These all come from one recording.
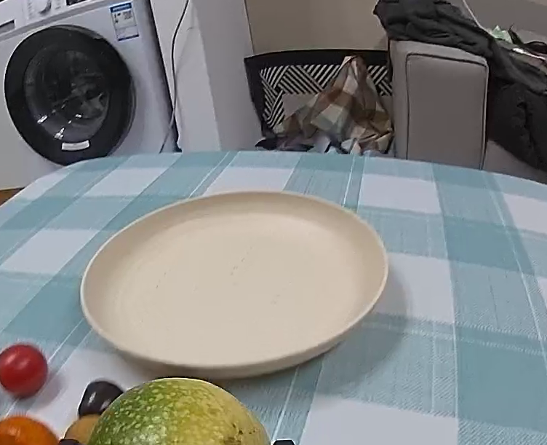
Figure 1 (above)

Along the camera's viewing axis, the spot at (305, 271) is 0.302 meters out.
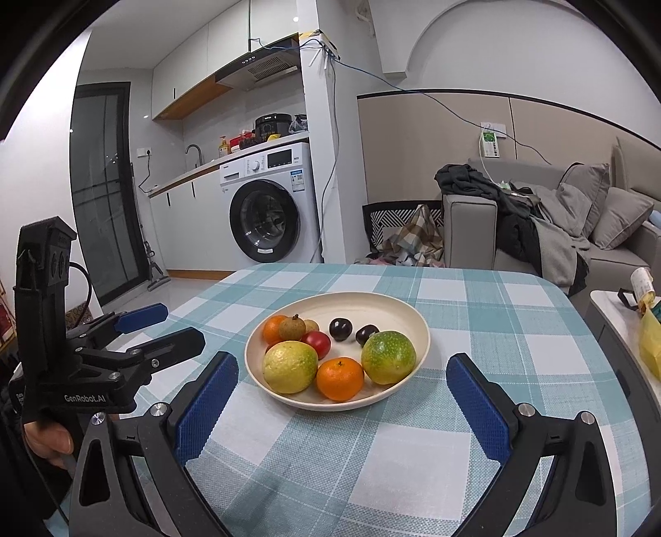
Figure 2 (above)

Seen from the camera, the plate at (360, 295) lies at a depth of 0.343 meters.
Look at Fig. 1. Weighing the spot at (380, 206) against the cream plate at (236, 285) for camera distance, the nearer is the cream plate at (236, 285).
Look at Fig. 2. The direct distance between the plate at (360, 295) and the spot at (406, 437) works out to 0.206 meters.
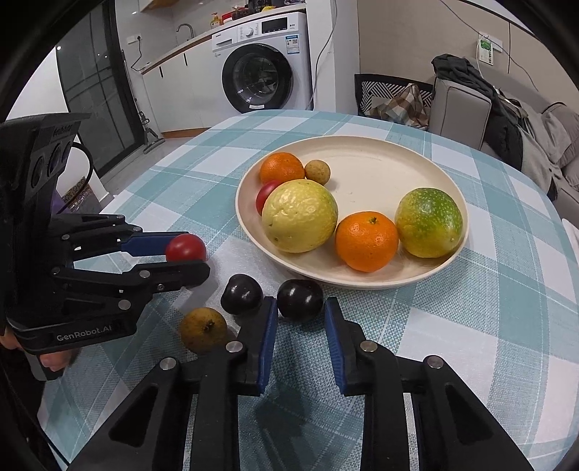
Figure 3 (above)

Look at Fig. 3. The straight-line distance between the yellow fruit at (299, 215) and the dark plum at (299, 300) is 0.047 meters.
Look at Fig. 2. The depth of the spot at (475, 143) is 1.240 meters.
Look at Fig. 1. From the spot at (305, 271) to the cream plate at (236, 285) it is 0.048 meters.
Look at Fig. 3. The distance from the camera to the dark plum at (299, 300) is 0.116 meters.
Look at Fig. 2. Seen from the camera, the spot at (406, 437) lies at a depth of 0.168 meters.
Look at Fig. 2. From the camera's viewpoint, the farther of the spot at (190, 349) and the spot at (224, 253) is the spot at (224, 253).
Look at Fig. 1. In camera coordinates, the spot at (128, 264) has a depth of 0.314 meters.
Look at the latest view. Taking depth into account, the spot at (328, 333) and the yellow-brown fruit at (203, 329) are 0.065 meters apart.
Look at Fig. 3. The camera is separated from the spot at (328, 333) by 0.105 meters.
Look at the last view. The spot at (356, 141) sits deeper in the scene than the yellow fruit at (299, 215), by 0.106 meters.
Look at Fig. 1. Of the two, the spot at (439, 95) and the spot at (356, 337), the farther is the spot at (439, 95).
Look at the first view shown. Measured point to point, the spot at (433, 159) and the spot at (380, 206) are 0.646 meters apart.
